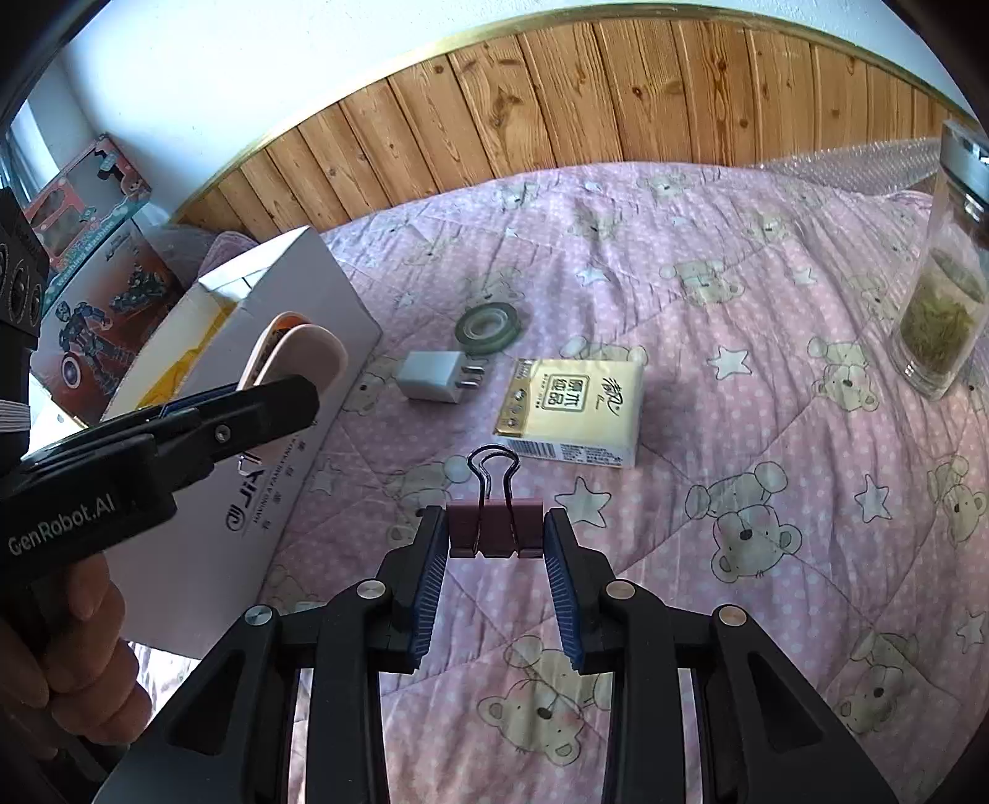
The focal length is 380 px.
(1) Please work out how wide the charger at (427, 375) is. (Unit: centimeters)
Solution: 3.5 centimeters
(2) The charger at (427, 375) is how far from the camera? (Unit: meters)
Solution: It's 0.247 meters away.
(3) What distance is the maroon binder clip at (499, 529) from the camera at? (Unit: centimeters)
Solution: The depth is 12.2 centimeters.
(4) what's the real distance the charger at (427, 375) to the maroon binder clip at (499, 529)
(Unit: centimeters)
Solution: The distance is about 14.8 centimeters.
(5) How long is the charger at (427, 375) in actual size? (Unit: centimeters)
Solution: 6.0 centimeters end to end.
